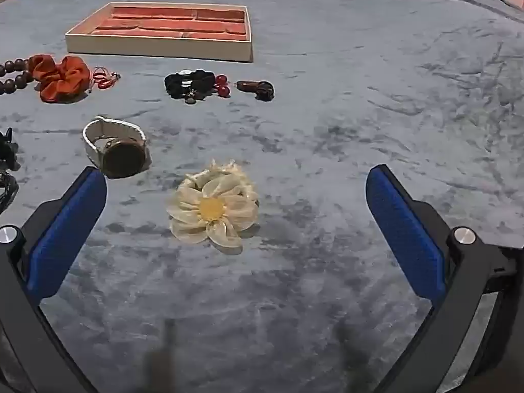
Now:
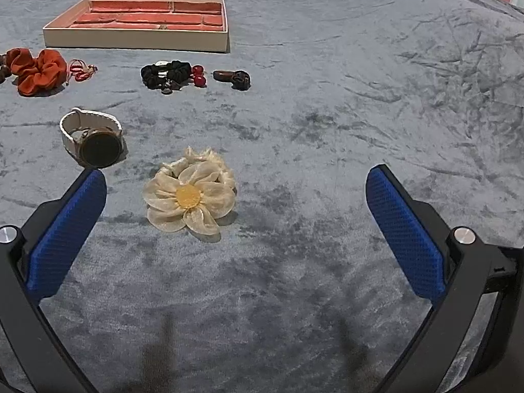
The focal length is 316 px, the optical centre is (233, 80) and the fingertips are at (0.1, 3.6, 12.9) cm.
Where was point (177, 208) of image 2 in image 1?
[200, 220]
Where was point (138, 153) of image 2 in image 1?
[161, 164]
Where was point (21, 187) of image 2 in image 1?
[42, 194]
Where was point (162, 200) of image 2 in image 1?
[185, 212]
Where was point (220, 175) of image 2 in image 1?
[243, 189]
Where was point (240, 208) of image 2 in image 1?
[262, 221]
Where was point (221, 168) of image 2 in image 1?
[244, 181]
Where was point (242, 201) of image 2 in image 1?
[264, 214]
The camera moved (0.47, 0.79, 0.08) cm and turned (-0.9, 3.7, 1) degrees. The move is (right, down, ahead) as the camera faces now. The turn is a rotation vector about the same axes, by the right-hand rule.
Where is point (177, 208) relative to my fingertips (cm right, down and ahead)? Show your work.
Same point in image 1: (200, 220)
Lens distortion: too large to triangulate
Depth ~ 23.0 cm
Right of the camera ~ -4.3 cm
Down from the camera ~ 10.0 cm
From the fingertips = (right, down, depth) - fingertips = (-4.3, 10.0, 23.0) - (0.1, 3.6, 12.9) = (-4.4, 6.4, 10.1) cm
Between the fingers? no
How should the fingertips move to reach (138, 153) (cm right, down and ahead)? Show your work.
Same point in image 1: (161, 164)
Lens distortion: small
Corrected for the turn = (161, 164) rotated by (0.9, -3.7, -1) degrees = (141, 162)
Shift in y = 162 - 153 = 9 px, too small to triangulate
Depth ~ 30.0 cm
Right of the camera ~ -9.5 cm
Down from the camera ~ 7.3 cm
From the fingertips = (right, down, depth) - fingertips = (-9.5, 7.3, 30.0) - (0.1, 3.6, 12.9) = (-9.6, 3.7, 17.1) cm
Between the fingers? no
